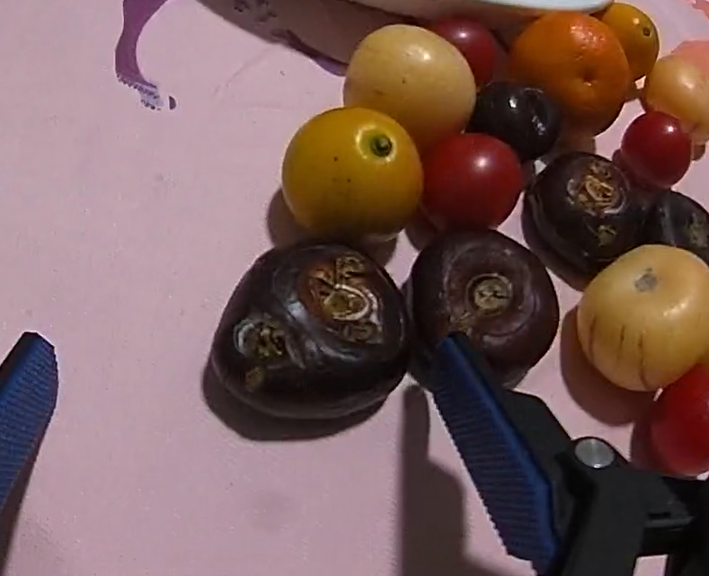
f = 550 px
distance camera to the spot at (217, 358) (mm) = 113
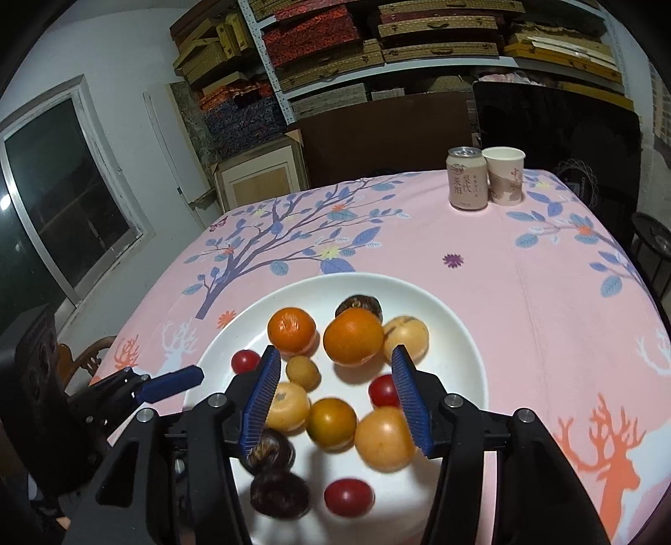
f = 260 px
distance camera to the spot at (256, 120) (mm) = 1238
